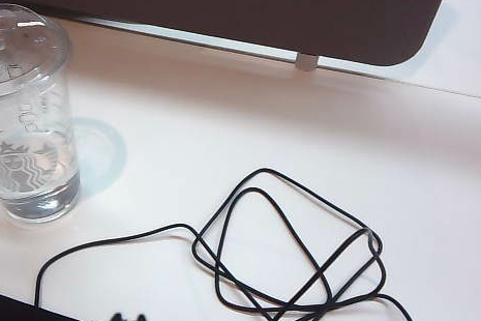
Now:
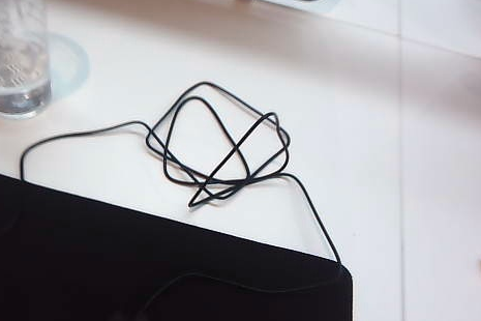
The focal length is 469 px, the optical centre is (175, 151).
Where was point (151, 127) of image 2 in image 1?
[199, 232]
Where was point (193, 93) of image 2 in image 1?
[251, 184]
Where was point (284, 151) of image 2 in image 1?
[377, 263]
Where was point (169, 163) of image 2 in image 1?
[222, 279]
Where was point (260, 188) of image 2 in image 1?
[347, 316]
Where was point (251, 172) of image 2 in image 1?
[334, 293]
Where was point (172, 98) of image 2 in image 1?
[224, 192]
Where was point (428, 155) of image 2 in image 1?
out of view
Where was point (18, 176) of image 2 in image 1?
[31, 300]
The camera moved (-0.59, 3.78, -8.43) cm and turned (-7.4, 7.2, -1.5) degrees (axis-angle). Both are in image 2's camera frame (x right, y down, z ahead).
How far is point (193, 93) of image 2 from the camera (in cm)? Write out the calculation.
In image 1: (251, 184)
Lens distortion: small
Without the rotation = (251, 184) rotated by (7.4, -7.2, 1.5) degrees = (191, 124)
Shift in y = 124 − 93 = 31 px
Pixels from centre = 124 − 151 = -27 px
Depth = (focal length × move down − pixels from centre × move ahead) / shift = (469 × 3.78 − (-27) × (-8.43)) / 31 = (1772.82 − 227.61) / 31 = 1545.21 / 31 = 49.8 cm
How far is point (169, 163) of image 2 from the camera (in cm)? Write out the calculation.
In image 1: (222, 279)
Lens distortion: small
Without the rotation = (222, 279) rotated by (7.4, -7.2, 1.5) degrees = (160, 216)
Shift in y = 216 − 163 = 53 px
Pixels from centre = 216 − 151 = 65 px
Depth = (focal length × move down − pixels from centre × move ahead) / shift = (469 × 3.78 − 65 × (-8.43)) / 53 = (1772.82 − (-547.95)) / 53 = 2320.77 / 53 = 43.8 cm
